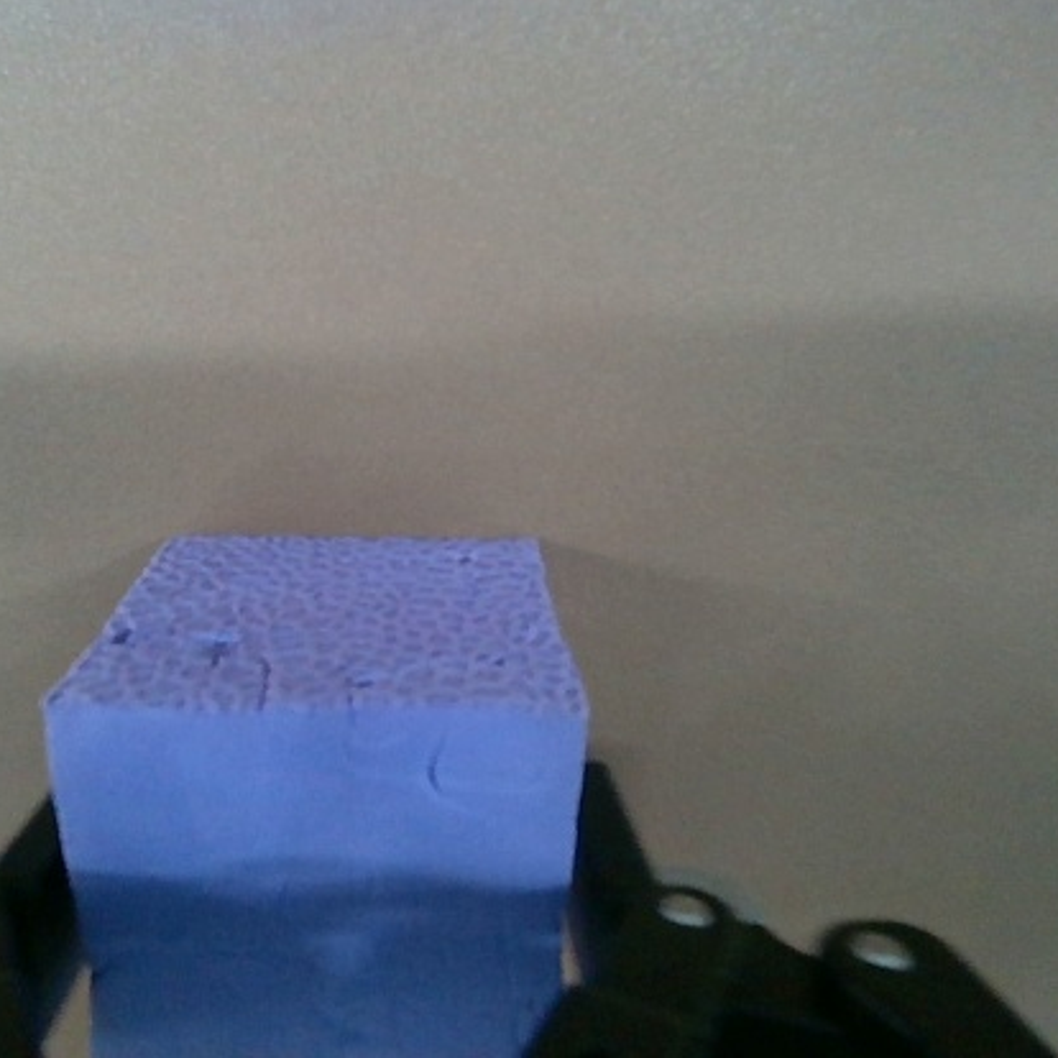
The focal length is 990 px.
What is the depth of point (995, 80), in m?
0.137
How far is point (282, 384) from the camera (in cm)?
15.1
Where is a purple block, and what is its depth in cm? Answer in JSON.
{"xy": [320, 737], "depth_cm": 10.8}
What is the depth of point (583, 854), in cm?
12.9
